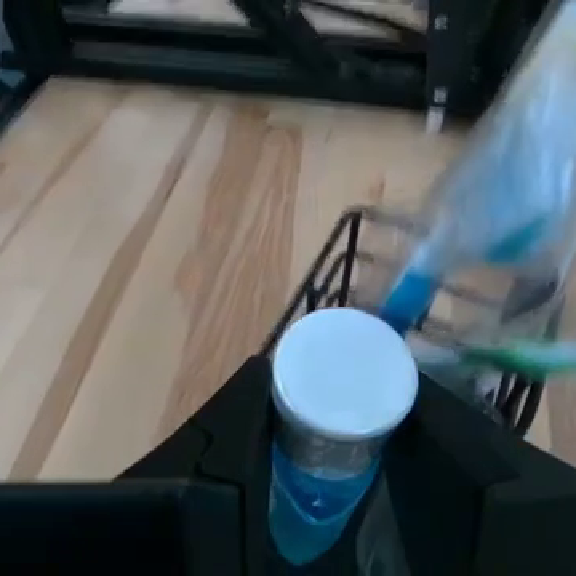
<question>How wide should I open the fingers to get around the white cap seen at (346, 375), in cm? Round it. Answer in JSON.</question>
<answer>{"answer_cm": 2}</answer>
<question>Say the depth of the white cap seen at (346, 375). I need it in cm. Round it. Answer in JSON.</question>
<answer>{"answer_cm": 8}</answer>
